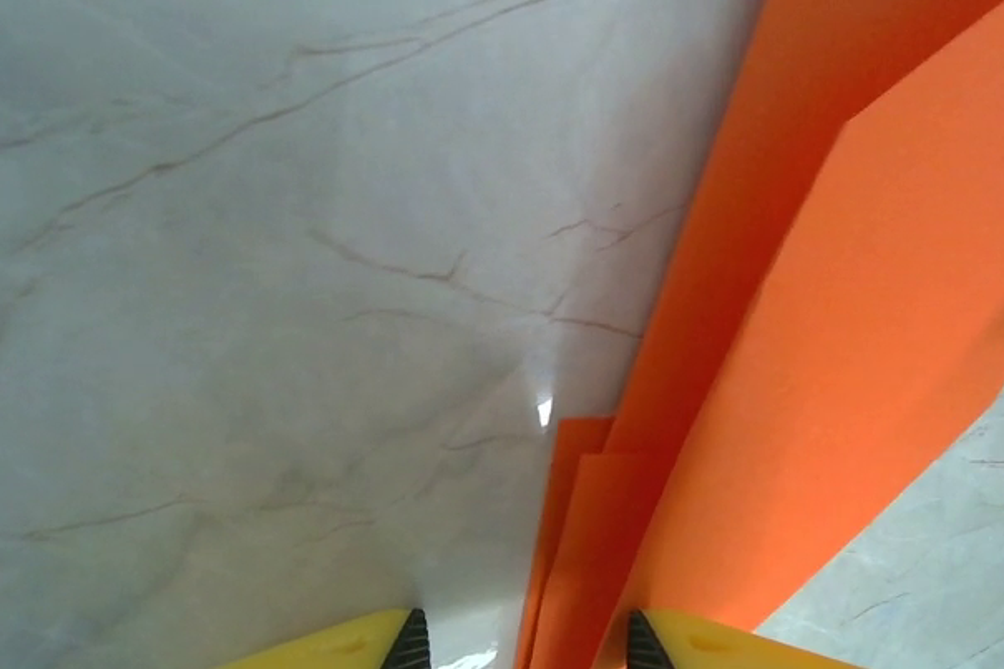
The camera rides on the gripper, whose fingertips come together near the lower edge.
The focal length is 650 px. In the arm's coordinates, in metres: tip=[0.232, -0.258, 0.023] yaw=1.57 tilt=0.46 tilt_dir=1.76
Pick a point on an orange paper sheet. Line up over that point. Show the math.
Orange paper sheet: pixel (890, 317)
Where the gripper would land: (504, 610)
Offset right in the picture ≈ 0.071 m
Offset up in the picture ≈ 0.038 m
Picture right, in the arm's axes = (cos(yaw), sin(yaw)) = (cos(1.57), sin(1.57)) = (0.001, 1.000)
Picture up, in the arm's axes = (-sin(yaw), cos(yaw)) = (-1.000, 0.001)
Move = offset right × picture right + offset up × picture up = 0.071 × (0.001, 1.000) + 0.038 × (-1.000, 0.001) = (-0.038, 0.071) m
Target = tip + move = (0.232, -0.258) + (-0.038, 0.071) = (0.194, -0.187) m
Distance to move = √((-0.038)² + 0.071²) = 0.081 m
Already lined up (within 0.02 m)? 0.081 ≥ 0.02, so no
